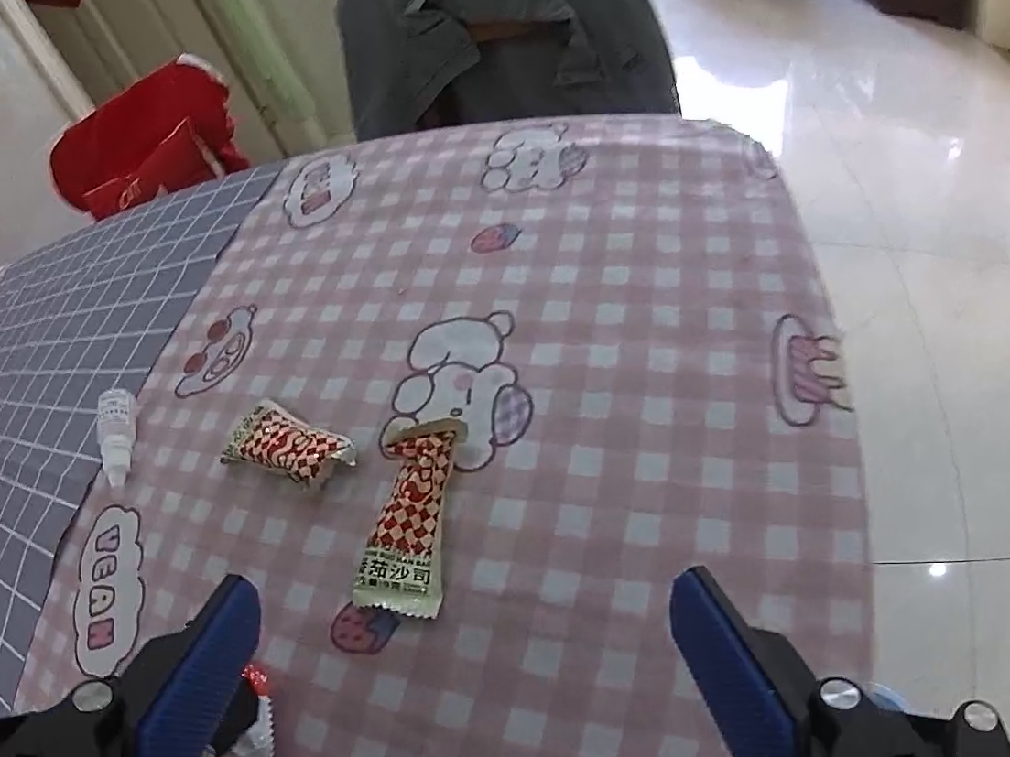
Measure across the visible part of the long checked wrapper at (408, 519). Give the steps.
Real size ~ 7.2 cm
Edge pixels: (395, 612), (422, 423)
Size in pixels = sqrt((422 - 395)**2 + (612 - 423)**2) = 191 px
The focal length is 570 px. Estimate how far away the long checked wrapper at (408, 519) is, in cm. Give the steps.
Depth = focal length * real size / size in pixels = 570 * 7.2 / 191 = 21.5 cm
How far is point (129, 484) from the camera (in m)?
0.273
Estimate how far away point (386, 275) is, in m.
0.296
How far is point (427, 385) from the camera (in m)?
0.244
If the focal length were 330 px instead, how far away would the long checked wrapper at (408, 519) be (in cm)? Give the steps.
Depth = focal length * real size / size in pixels = 330 * 7.2 / 191 = 12.4 cm
